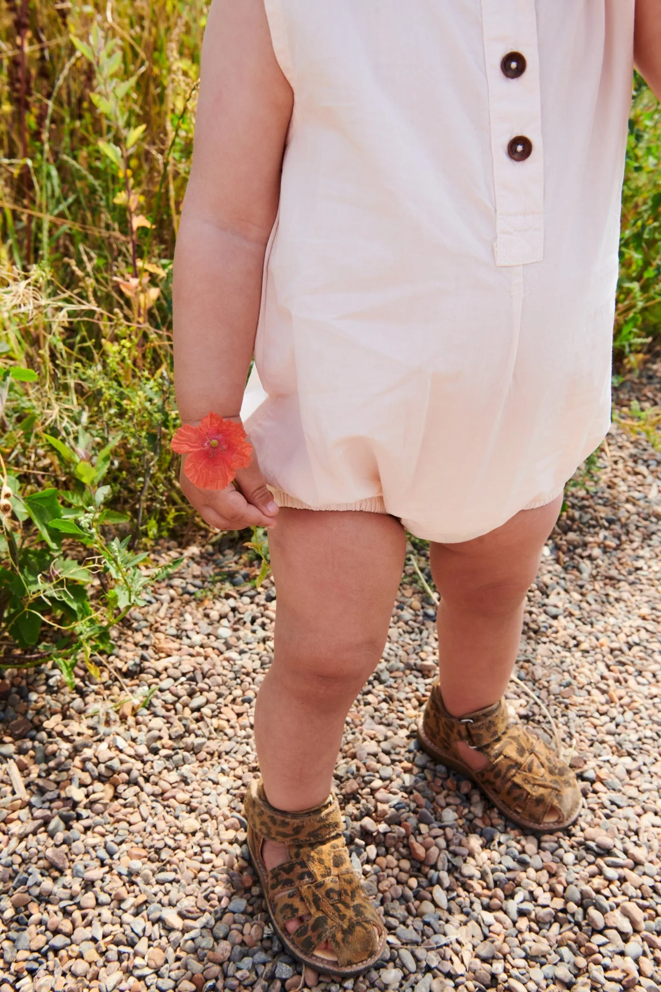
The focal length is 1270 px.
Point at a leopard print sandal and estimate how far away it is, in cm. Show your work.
Location: (314, 885)
Edge pixels: (254, 780), (358, 974)
Size in pixels = sqrt((358 - 254)**2 + (974 - 780)**2) = 220 px
Actual size ~ 12.9 cm
Depth = focal length * actual size / size in pixels = 1270 * 12.9 / 220 = 74.5 cm
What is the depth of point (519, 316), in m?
0.603
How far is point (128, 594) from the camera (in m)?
0.834
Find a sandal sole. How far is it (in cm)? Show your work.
Location: (486, 792)
Edge pixels: (417, 738), (564, 829)
Size in pixels = sqrt((564 - 417)**2 + (829 - 738)**2) = 173 px
Actual size ~ 11.6 cm
Depth = focal length * actual size / size in pixels = 1270 * 11.6 / 173 = 85.2 cm
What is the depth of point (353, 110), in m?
0.579
